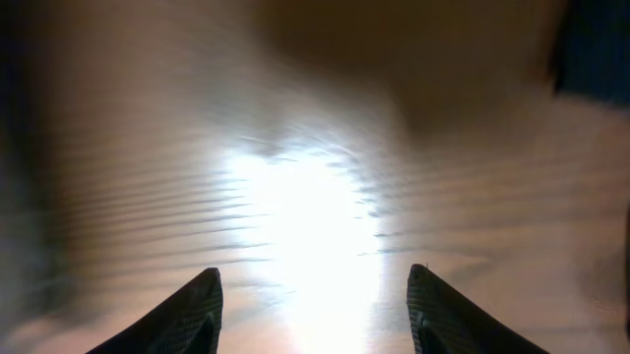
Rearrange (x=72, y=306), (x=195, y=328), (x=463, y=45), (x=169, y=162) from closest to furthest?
(x=195, y=328), (x=463, y=45), (x=169, y=162), (x=72, y=306)

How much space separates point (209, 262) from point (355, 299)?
7.2 centimetres

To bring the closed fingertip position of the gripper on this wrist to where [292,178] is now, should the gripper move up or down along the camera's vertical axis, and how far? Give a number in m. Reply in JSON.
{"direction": "up", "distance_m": 0.034}

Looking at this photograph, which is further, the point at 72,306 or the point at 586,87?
the point at 72,306

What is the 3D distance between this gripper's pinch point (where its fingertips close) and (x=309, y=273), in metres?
0.056

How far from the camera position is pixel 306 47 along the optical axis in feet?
0.350

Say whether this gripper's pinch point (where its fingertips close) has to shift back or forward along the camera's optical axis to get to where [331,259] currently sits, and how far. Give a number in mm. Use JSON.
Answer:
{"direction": "forward", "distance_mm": 50}

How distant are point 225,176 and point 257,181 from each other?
0.013m

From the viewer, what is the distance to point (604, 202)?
0.420ft

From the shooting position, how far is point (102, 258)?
149 mm

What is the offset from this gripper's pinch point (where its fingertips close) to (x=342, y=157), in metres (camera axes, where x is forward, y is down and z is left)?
(0.029, -0.042, -0.012)

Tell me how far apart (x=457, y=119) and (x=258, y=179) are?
78 mm

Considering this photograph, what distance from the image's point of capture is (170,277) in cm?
15.3

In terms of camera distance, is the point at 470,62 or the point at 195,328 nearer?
the point at 195,328

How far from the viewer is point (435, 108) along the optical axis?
0.374 ft

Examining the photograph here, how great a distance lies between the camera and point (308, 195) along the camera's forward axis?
0.131 meters

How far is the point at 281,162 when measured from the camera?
125mm

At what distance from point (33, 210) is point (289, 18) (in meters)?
0.137

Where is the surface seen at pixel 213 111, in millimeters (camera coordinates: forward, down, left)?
(117, -24, 36)

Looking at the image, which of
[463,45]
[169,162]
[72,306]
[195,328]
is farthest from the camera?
[72,306]

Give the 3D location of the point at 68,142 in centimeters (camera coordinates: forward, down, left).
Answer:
(12.4, -1.3, 9.5)

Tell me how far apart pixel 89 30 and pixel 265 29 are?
2.34 inches

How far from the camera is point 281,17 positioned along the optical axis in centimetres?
10.3

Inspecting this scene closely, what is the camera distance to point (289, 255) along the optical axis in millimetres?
145

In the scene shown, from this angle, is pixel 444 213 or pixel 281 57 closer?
pixel 281 57

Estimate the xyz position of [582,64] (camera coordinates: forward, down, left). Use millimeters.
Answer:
(104, -37, -89)
